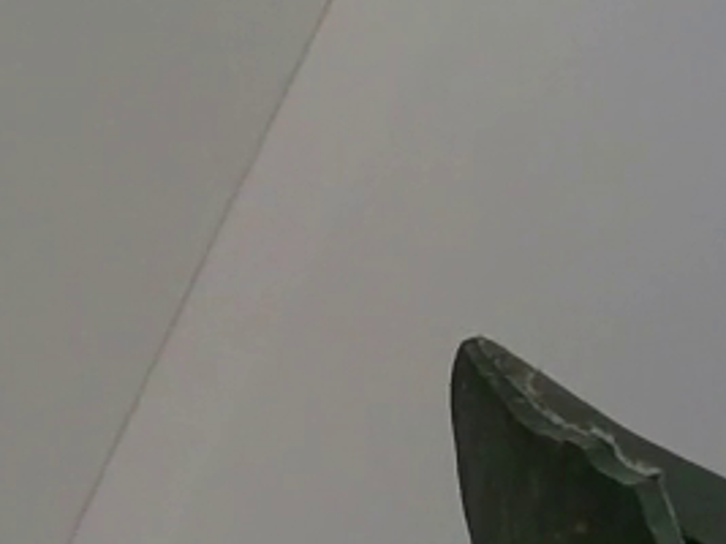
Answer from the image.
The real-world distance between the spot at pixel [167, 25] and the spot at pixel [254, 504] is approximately 7 in.
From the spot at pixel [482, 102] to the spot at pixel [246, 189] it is 5 in.
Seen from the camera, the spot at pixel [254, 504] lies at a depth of 16 in.
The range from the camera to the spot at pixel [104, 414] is 19 in.
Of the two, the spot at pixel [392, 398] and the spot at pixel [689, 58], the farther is the spot at pixel [392, 398].
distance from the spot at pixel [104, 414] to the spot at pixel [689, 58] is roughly 12 in
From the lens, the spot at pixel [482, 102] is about 14 in away.
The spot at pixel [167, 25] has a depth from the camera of 15 in.
